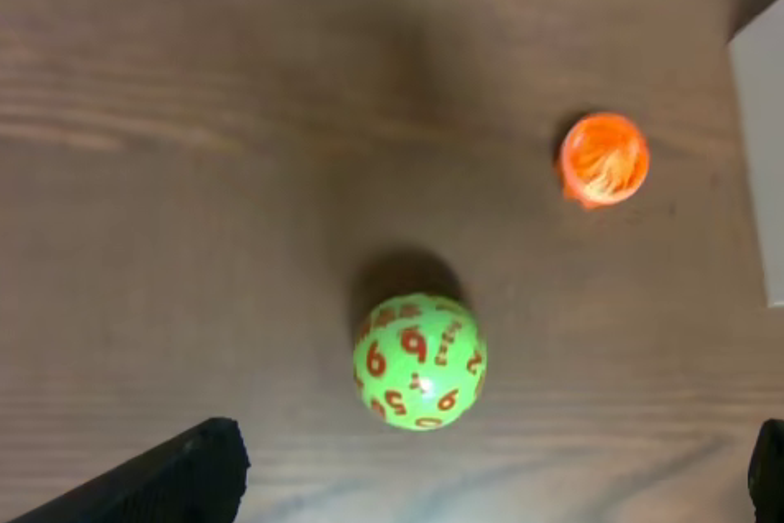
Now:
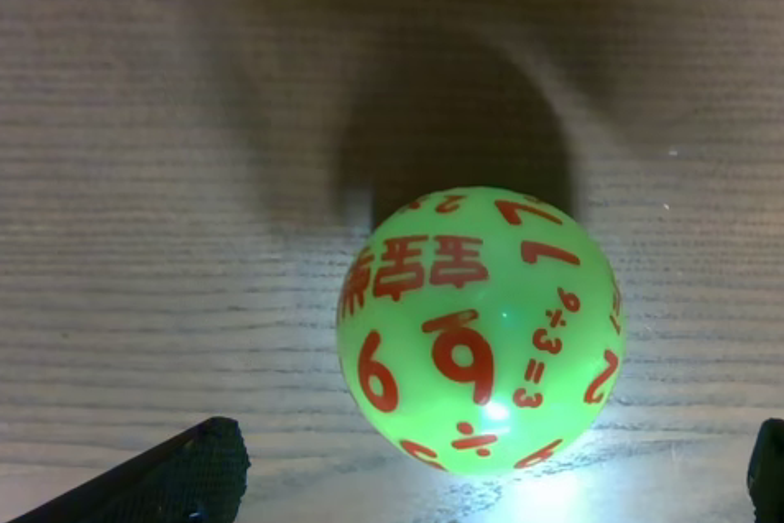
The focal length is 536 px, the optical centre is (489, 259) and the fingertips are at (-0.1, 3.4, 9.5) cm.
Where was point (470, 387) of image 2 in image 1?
[417, 355]
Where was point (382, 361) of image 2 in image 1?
[378, 351]
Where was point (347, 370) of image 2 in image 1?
[358, 364]
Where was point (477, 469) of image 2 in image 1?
[421, 405]
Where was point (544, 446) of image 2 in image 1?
[450, 391]
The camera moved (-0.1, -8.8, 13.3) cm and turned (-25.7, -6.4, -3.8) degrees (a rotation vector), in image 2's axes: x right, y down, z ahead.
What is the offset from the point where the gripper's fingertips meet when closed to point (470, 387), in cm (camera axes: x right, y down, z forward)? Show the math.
In image 1: (417, 355)
Lens distortion: small
With the camera's turn undone = (417, 355) rotated by (25.7, 6.4, 3.8) degrees = (479, 107)
Shift in y = 107 - 387 = -280 px
Pixels from centre = 107 - 259 = -152 px
Depth = (focal length · move down - pixels from centre · move ahead) / shift = (536 · (-8.8) - (-152) · 13.3) / (-280) = (-4716.8 - (-2021.6)) / (-280) = -2695.2 / (-280) = 9.6 cm
Right of the camera = (x - centre x) · depth / focal length = (470 - 489) · 9.6 / 536 = -0.3 cm
Down from the camera = (y - centre y) · depth / focal length = (387 - 259) · 9.6 / 536 = 2.3 cm
From the fingertips = (right, down, depth) - fingertips = (-0.3, 2.3, 9.6) - (-0.1, 3.4, 9.5) = (-0.2, -1.1, 0.1) cm
Between the fingers? maybe
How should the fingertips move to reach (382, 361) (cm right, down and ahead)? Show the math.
In image 1: (378, 351)
Lens distortion: small
With the camera's turn undone = (378, 351) rotated by (25.7, 6.4, 3.8) degrees = (440, 100)
Shift in y = 100 - 361 = -261 px
Pixels from centre = 100 - 259 = -159 px
Depth = (focal length · move down - pixels from centre · move ahead) / shift = (536 · (-8.8) - (-159) · 13.3) / (-261) = (-4716.8 - (-2114.7)) / (-261) = -2602.1 / (-261) = 10.0 cm
Right of the camera = (x - centre x) · depth / focal length = (382 - 489) · 10.0 / 536 = -2.0 cm
Down from the camera = (y - centre y) · depth / focal length = (361 - 259) · 10.0 / 536 = 1.9 cm
From the fingertips = (right, down, depth) - fingertips = (-2.0, 1.9, 10.0) - (-0.1, 3.4, 9.5) = (-1.9, -1.5, 0.5) cm
Between the fingers? maybe
